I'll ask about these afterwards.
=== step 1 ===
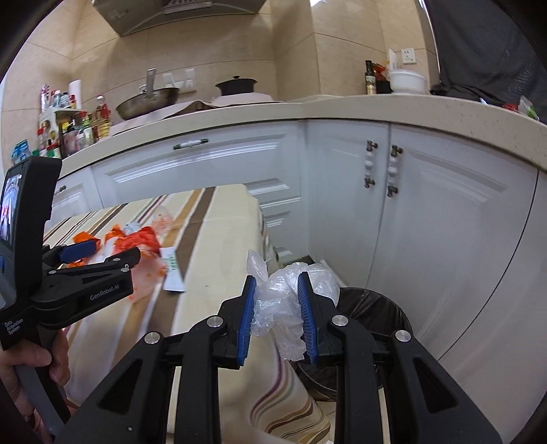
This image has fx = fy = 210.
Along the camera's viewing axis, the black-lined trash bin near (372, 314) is forty-four centimetres out.
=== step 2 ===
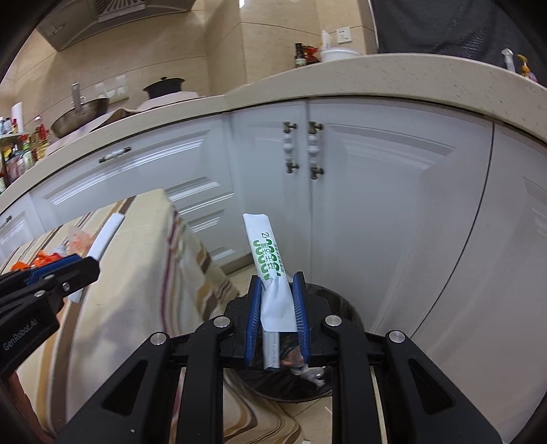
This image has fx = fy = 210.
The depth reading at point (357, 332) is seven centimetres.
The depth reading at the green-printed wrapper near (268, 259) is thirteen centimetres.
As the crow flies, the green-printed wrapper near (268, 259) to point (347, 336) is seven centimetres.
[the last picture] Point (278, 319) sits eleven centimetres from the camera.
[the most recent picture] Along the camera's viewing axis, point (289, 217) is sixty centimetres out.
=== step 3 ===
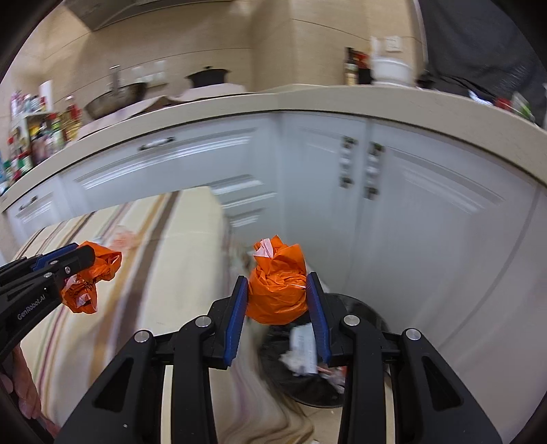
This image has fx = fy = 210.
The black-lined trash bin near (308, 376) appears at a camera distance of thirty-six centimetres.
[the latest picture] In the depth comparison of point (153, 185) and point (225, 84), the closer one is point (153, 185).
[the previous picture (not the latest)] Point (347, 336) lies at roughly seven centimetres from the camera.
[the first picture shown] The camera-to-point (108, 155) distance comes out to fifty-one centimetres.
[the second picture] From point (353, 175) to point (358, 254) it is seventeen centimetres.
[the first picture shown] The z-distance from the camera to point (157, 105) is sixty-six centimetres.
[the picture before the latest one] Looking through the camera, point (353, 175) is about thirty-five centimetres away.
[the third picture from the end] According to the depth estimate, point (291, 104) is sixty-four centimetres from the camera.
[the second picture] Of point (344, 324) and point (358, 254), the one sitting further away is point (358, 254).
